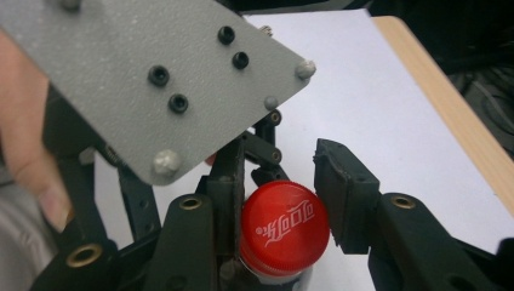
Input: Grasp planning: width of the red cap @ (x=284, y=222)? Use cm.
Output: roughly 3.1 cm
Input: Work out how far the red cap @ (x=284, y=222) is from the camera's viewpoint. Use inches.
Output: roughly 3.6 in
